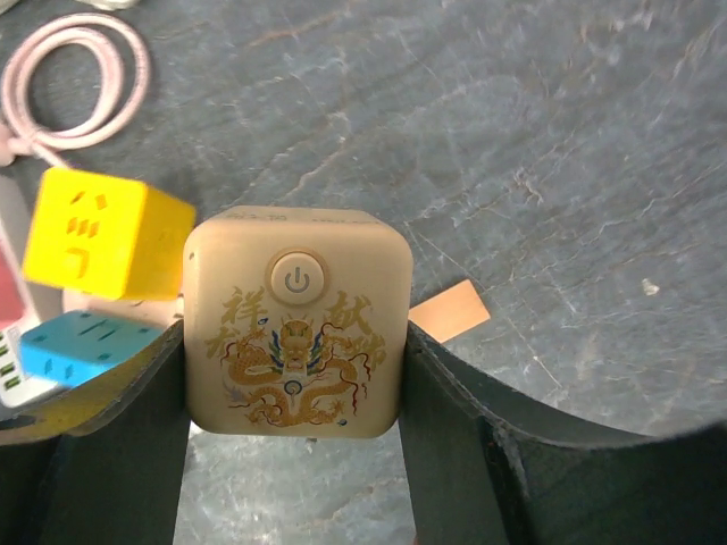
Q1. would 0.04 m of forward travel leave the gripper short of the yellow cube
A1. Yes

Q2. What's the lateral misalignment of the yellow cube relative to the jaws in metres? Just the number. Positive means left.
A2. +0.091

Q3. Is the target, the blue cube plug, left or right of where the fingers are?
A3. left

Q4. Looking down the gripper's axis, how far ahead of the tips is the blue cube plug in metres? Just the number.
A4. 0.051

